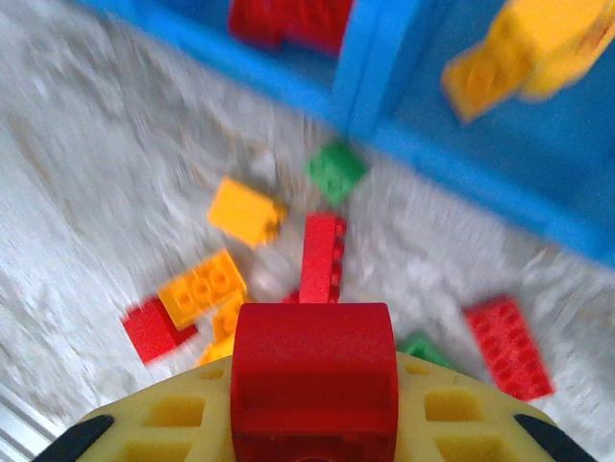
What's the camera's distance to the spot at pixel (295, 331)? Reply in plain English.
From the lens, the spot at pixel (295, 331) is about 6.6 cm away.
What's the distance from my viewpoint to the spot at pixel (513, 94)? Reply in plain English.
In camera coordinates, the spot at pixel (513, 94) has a depth of 23.3 cm.
Quick check: how far is the spot at pixel (479, 219) from the spot at pixel (415, 259)? Reply in plain English.
The Euclidean distance from the spot at pixel (479, 219) to the spot at pixel (415, 259) measures 4.9 cm.
Going by depth from the camera, is the spot at pixel (415, 259) the nearer one relative to the spot at pixel (246, 71)?
No
What's the z-distance of the spot at pixel (361, 211) from the camera? Reply in plain English.
The range from the camera to the spot at pixel (361, 211) is 26.0 cm.
I'd like the distance from the camera to the spot at pixel (426, 366). Reply in plain English.
Looking through the camera, the spot at pixel (426, 366) is about 8.0 cm away.
